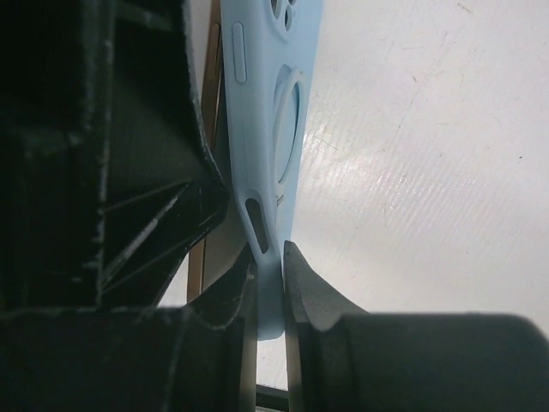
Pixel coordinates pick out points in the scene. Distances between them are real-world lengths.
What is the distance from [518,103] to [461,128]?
37 millimetres

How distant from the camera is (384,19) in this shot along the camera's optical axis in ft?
0.57

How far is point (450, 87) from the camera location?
18.9cm

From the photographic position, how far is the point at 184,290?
0.20 m

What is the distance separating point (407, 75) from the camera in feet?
0.60

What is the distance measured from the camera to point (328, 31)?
17.2 centimetres

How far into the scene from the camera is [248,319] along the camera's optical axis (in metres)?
0.08

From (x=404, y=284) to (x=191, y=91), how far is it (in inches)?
7.87

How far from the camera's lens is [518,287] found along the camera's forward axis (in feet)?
0.78

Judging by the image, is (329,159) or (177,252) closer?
(177,252)

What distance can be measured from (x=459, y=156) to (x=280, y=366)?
181 mm

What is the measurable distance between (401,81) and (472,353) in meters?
0.18

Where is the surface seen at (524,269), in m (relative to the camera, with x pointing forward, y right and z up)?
(0.235, 0.176, -0.042)

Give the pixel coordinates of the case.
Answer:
(279,112)

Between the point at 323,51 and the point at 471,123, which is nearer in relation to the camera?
the point at 323,51

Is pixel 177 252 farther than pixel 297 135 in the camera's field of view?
No

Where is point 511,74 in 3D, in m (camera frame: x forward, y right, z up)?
(0.191, 0.136, 0.079)

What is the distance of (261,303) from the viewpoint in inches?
4.75
